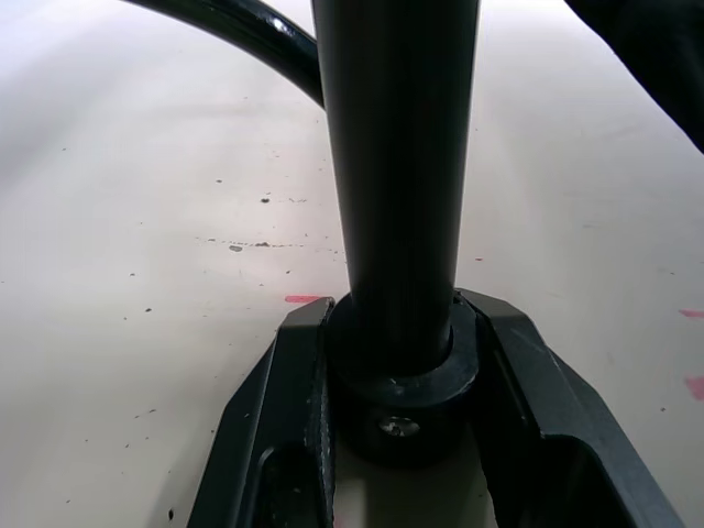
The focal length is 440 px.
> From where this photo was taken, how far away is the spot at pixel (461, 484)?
About 0.081 metres.
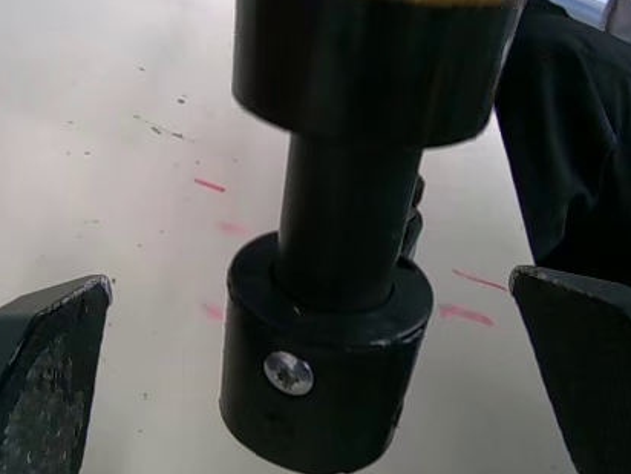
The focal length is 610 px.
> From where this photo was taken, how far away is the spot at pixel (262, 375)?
About 0.073 metres.
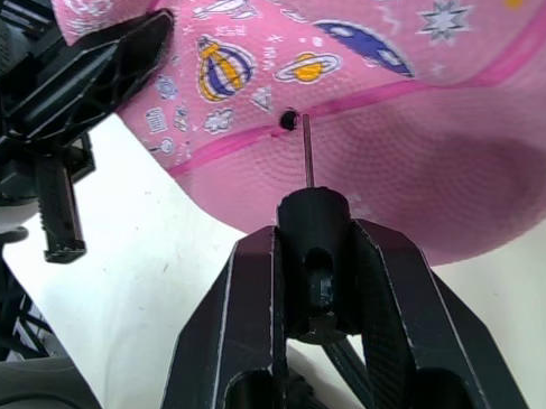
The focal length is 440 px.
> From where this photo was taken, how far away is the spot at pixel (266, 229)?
About 0.094 metres.
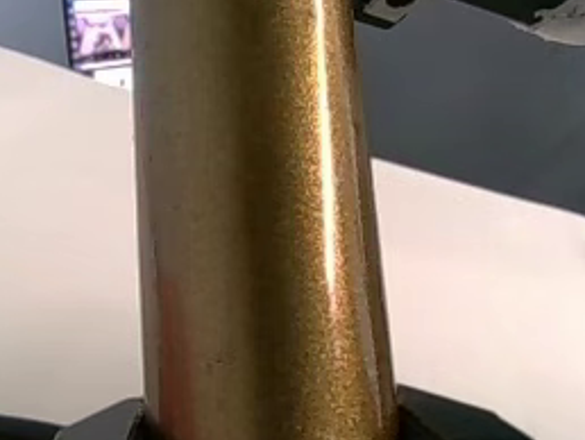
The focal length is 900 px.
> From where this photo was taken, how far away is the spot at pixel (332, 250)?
About 0.083 metres.
